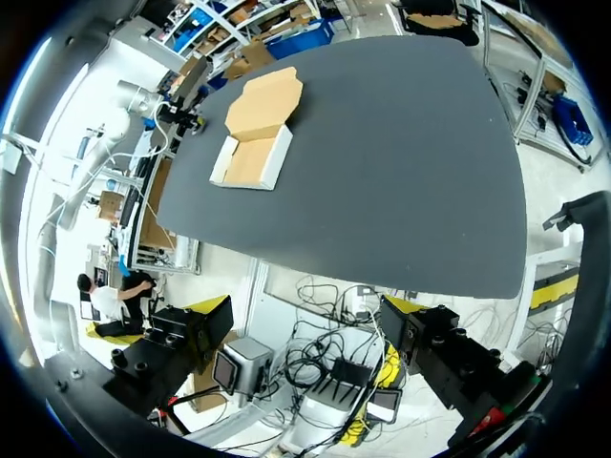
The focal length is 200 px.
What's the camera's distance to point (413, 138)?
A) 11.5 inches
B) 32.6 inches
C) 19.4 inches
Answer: A
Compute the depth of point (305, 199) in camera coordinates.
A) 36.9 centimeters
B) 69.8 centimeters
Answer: A
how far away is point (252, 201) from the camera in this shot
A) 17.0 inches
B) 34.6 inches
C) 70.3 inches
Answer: A
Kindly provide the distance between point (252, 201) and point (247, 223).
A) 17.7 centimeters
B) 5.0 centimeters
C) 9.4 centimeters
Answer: B
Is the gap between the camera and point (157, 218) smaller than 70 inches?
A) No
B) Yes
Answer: B
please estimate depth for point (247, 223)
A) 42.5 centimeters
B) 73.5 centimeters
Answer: A
